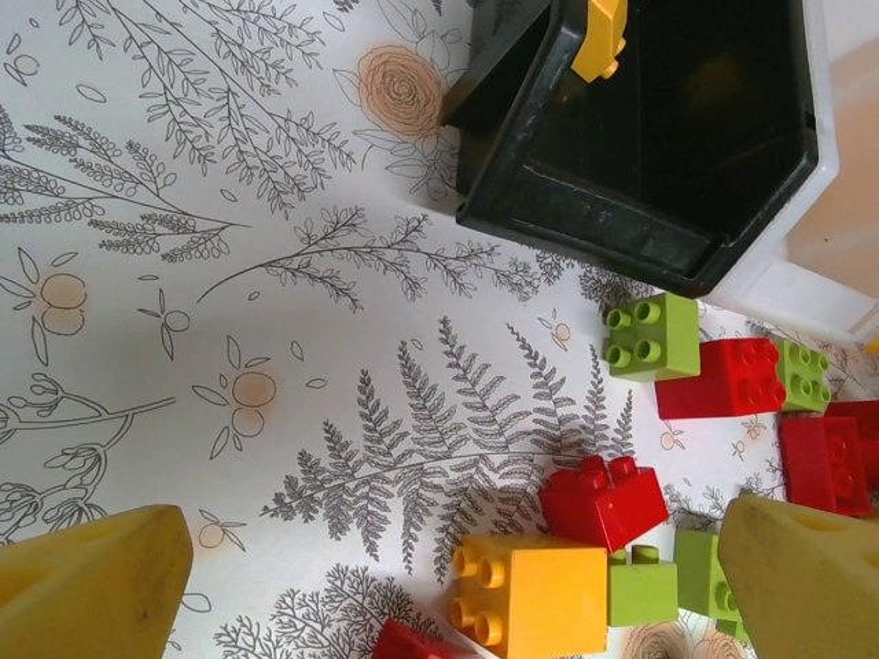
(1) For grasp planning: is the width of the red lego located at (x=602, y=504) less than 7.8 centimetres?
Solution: Yes
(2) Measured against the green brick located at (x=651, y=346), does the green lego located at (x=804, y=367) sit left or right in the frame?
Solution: right
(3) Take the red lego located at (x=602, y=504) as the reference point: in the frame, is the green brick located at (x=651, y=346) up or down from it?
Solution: up
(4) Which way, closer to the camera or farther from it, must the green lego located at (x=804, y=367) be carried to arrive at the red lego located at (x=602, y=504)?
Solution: closer
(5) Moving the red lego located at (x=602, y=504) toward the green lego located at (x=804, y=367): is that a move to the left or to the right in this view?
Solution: right
